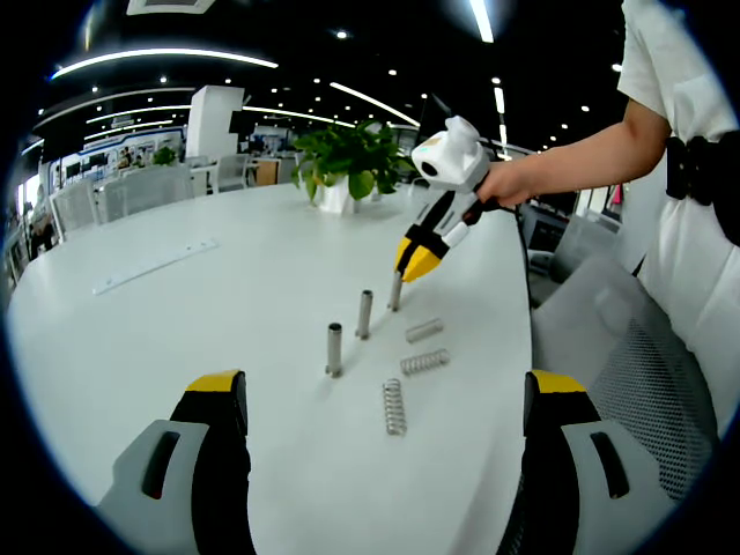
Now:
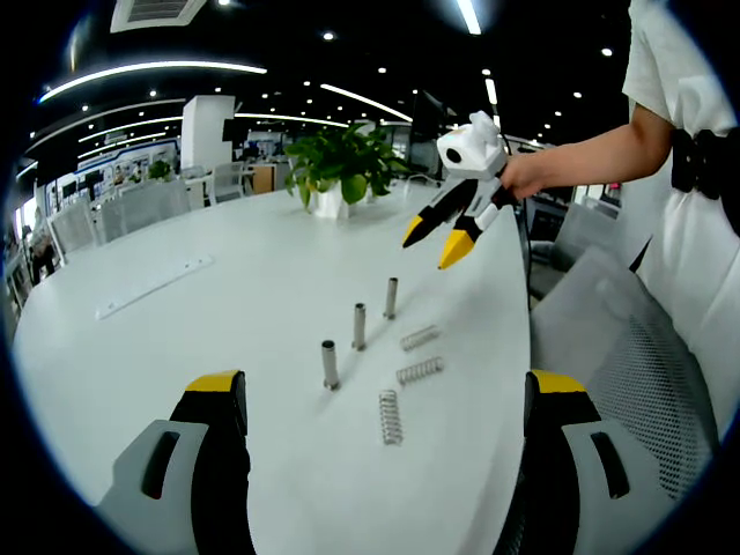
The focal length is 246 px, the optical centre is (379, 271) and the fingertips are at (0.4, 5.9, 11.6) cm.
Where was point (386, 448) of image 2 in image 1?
[389, 439]
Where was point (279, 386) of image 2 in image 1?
[279, 372]
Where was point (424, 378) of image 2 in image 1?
[428, 370]
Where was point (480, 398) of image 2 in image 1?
[483, 392]
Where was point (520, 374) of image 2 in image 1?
[522, 373]
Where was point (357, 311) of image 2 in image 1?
[364, 298]
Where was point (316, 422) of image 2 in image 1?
[318, 409]
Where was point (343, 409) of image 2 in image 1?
[346, 397]
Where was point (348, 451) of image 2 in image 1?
[350, 440]
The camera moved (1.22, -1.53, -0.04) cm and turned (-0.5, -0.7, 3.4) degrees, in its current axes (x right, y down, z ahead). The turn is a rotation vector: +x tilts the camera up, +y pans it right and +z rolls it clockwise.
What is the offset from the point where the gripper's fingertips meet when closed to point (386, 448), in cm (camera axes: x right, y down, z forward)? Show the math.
Match in image 1: (389, 439)
Lens distortion: too large to triangulate
Estimated depth ≈ 16.3 cm
Right of the camera ≈ 0.6 cm
Down from the camera ≈ 14.6 cm
Offset = (right, down, depth) - fingertips = (0.6, 14.6, 16.3) - (0.4, 5.9, 11.6) = (0.2, 8.7, 4.7) cm
Between the fingers? no
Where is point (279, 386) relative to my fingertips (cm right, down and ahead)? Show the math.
Match in image 1: (279, 372)
Lens distortion: too large to triangulate
Estimated depth ≈ 20.8 cm
Right of the camera ≈ -9.9 cm
Down from the camera ≈ 11.4 cm
Offset = (right, down, depth) - fingertips = (-9.9, 11.4, 20.8) - (0.4, 5.9, 11.6) = (-10.3, 5.5, 9.2) cm
Between the fingers? no
